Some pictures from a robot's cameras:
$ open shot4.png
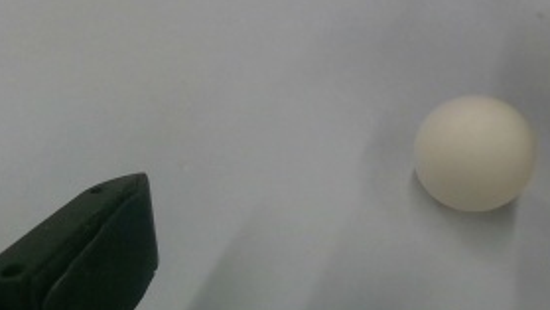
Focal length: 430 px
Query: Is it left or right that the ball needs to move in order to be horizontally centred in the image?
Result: Left
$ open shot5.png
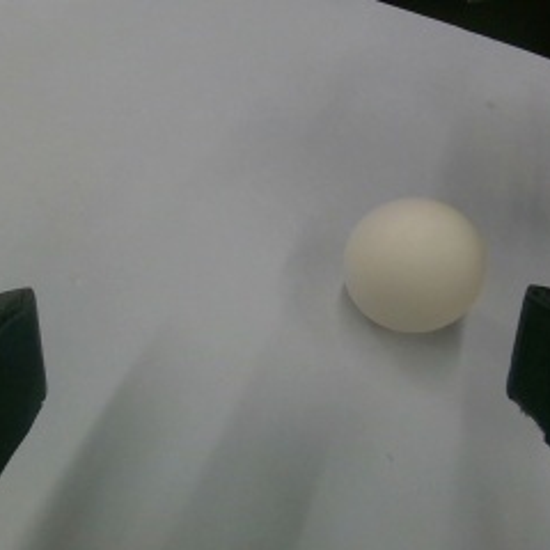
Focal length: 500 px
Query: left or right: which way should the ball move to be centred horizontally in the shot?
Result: Left
